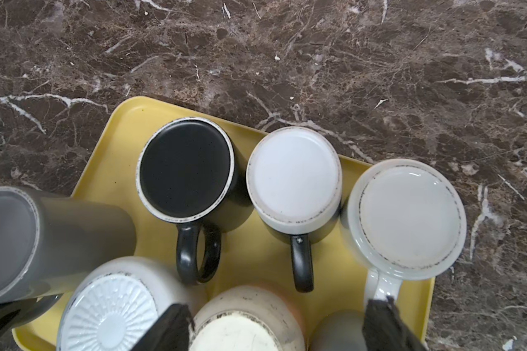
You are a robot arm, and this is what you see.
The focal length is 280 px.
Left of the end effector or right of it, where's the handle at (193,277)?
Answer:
left
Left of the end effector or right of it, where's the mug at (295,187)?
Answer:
right
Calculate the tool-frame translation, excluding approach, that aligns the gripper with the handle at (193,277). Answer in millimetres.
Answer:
62mm left and 86mm down
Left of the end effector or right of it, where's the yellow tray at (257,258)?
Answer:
left
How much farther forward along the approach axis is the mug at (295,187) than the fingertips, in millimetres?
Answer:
103mm
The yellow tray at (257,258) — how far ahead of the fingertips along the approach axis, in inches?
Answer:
5.8in
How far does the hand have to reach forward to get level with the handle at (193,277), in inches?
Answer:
3.6in
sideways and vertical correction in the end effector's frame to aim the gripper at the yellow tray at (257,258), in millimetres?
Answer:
17mm left and 123mm down
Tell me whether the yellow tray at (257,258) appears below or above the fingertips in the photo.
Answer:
above
